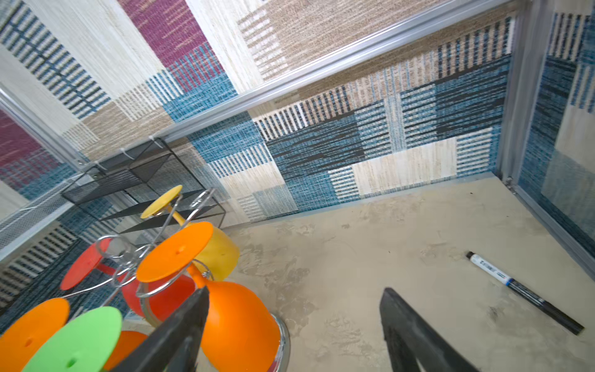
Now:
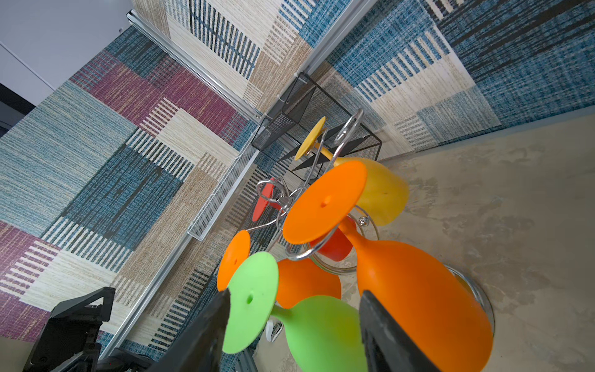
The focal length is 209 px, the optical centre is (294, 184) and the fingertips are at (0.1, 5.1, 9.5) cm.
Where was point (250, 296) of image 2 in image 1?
[73, 359]
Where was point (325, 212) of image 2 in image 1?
[179, 258]
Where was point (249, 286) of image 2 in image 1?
[70, 349]
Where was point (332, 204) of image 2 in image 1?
[185, 252]
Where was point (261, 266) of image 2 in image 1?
[94, 323]
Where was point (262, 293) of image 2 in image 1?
[95, 347]
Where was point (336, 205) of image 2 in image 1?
[188, 253]
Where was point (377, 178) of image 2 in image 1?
[218, 241]
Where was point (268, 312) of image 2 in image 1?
[100, 367]
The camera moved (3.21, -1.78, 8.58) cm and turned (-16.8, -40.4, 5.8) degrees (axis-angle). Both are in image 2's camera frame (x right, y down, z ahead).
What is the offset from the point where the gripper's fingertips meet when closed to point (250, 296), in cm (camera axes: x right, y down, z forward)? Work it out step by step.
Match in image 1: (73, 359)
Lens distortion: small
Without the rotation = (73, 359) rotated by (16.8, 40.4, -5.8) degrees = (291, 248)
Shift in y = 248 - 296 = -48 px
Pixels from centre = 248 - 184 = 64 px
Depth = (focal length * move down - pixels from centre * move ahead) / shift = (209 * (-1.78) - 64 * 8.58) / (-48) = (-372.02 - 549.12) / (-48) = -921.14 / (-48) = 19.2 cm
Right of the camera ~ -4.0 cm
Down from the camera ~ 9.6 cm
From the fingertips = (right, down, depth) - fingertips = (-4.0, 9.6, 19.2) - (0.1, 5.1, 9.5) = (-4.1, 4.5, 9.7) cm
Is that point where the fingertips would close? no
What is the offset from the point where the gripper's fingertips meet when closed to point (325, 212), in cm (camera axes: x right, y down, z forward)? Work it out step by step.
Match in image 1: (179, 258)
Lens distortion: small, but non-square pixels can throw off triangulation
Depth ~ 14.4 cm
Right of the camera = (x - centre x) * depth / focal length = (325 - 294) * 14.4 / 209 = 2.1 cm
Down from the camera = (y - centre y) * depth / focal length = (212 - 184) * 14.4 / 209 = 1.9 cm
From the fingertips = (right, down, depth) - fingertips = (2.1, 1.9, 14.4) - (0.1, 5.1, 9.5) = (2.0, -3.2, 4.9) cm
Is that point where the fingertips would close? no
